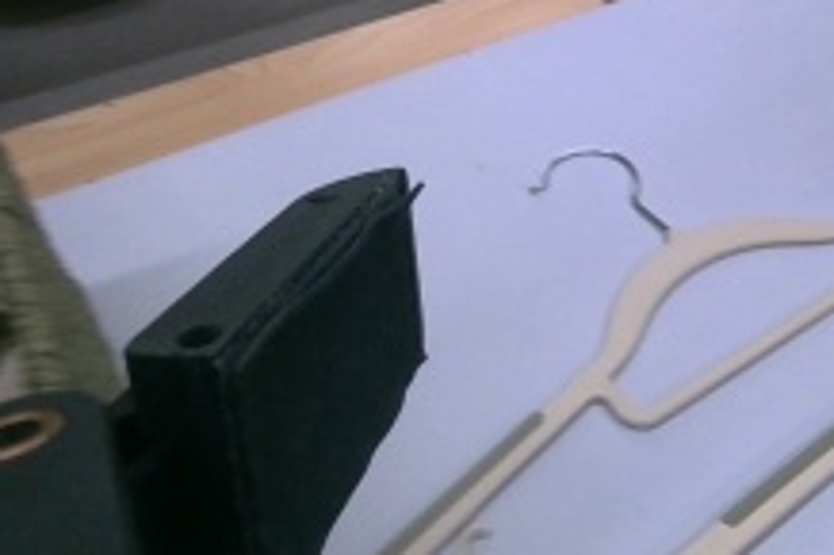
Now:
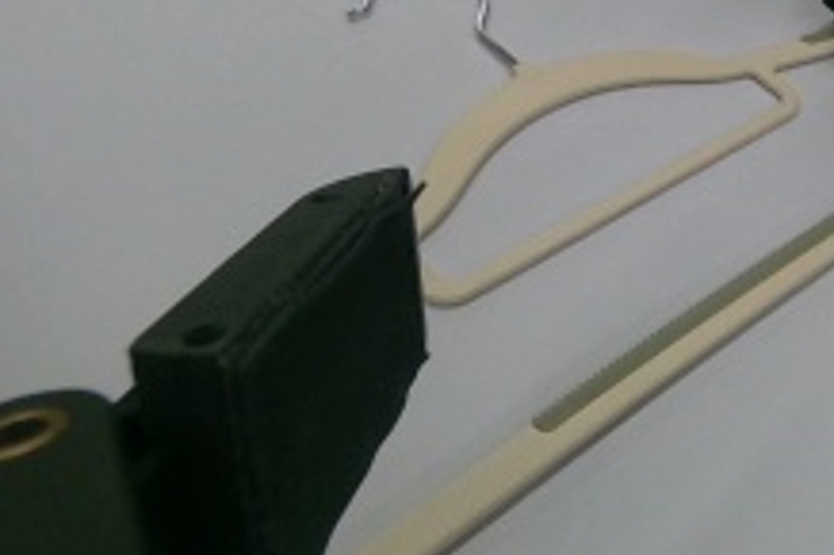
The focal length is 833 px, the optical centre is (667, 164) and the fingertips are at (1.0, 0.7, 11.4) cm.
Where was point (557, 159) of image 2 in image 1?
[708, 311]
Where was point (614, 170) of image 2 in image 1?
[752, 320]
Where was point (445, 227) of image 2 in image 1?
[632, 366]
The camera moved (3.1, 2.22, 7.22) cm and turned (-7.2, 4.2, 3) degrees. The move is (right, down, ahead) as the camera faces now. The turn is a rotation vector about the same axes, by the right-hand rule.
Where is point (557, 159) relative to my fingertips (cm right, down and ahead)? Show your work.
Same point in image 1: (708, 311)
Lens distortion: small
Corrected for the turn = (708, 311) rotated by (7.2, -4.2, -3) degrees = (652, 204)
Shift in x = 652 - 557 = 95 px
Pixels from centre = 652 - 667 = -15 px
Depth = (focal length * move right - pixels from centre * move ahead) / shift = (833 * 3.1 - (-15) * 7.22) / 95 = (2582.3 - (-108.3)) / 95 = 2690.6 / 95 = 28.3 cm
Right of the camera = (x - centre x) * depth / focal length = (557 - 667) * 28.3 / 833 = -3.7 cm
Down from the camera = (y - centre y) * depth / focal length = (159 - 164) * 28.3 / 833 = -0.2 cm
From the fingertips = (right, down, depth) - fingertips = (-3.7, -0.2, 28.3) - (1.0, 0.7, 11.4) = (-4.7, -0.9, 16.9) cm
If I closed now, would that point be between the fingertips? no
